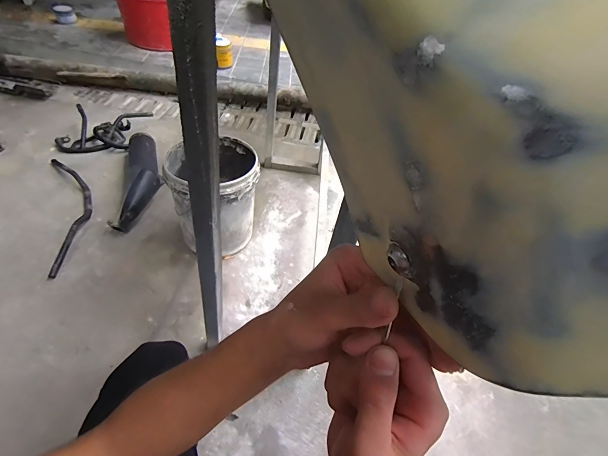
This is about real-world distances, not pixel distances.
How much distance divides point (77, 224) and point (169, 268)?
424 mm

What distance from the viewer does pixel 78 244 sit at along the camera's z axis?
1192 millimetres

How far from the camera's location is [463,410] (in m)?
0.909

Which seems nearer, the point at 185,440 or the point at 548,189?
the point at 548,189

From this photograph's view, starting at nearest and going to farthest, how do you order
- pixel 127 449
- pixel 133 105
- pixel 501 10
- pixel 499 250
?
pixel 501 10, pixel 499 250, pixel 127 449, pixel 133 105

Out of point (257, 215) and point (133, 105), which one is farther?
point (133, 105)

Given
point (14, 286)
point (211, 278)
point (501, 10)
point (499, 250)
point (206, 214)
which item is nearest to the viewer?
point (501, 10)

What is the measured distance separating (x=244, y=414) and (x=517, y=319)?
0.907 m

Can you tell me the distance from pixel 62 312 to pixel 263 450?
0.749 metres

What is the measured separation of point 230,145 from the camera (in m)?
1.192

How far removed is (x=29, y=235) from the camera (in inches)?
47.06

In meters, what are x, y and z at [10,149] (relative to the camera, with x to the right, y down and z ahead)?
(-1.402, -0.376, 1.539)

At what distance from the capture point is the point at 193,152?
47.6cm

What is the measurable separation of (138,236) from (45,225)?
35.3 centimetres

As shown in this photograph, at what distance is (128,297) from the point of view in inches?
42.33

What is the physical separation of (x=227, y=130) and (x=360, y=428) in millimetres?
1876

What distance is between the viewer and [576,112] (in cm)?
8.2

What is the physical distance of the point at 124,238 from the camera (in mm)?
1238

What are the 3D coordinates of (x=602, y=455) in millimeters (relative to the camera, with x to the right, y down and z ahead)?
(813, 621, 877)

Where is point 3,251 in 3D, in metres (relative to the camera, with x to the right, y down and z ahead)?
(-1.054, 0.082, 1.131)

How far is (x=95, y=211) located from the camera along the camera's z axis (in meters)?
1.302

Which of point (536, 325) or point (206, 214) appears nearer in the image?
point (536, 325)

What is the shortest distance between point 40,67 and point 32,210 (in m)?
1.242
